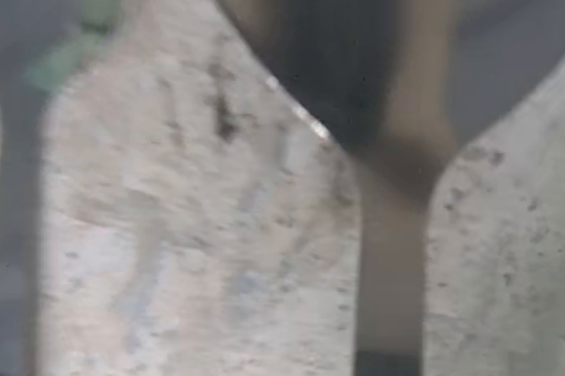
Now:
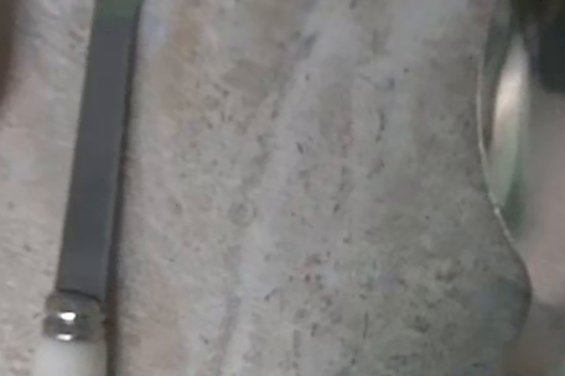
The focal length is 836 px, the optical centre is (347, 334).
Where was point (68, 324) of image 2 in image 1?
out of view
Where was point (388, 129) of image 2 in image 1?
out of view
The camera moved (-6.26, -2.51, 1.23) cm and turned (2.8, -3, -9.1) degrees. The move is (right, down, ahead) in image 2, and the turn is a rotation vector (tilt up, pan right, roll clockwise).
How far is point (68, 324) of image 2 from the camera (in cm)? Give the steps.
In image 1: out of view, so can't triangulate
Depth by eye: about 11.6 cm
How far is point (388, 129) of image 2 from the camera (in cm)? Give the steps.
In image 1: out of view, so can't triangulate
Depth by eye: about 11.0 cm
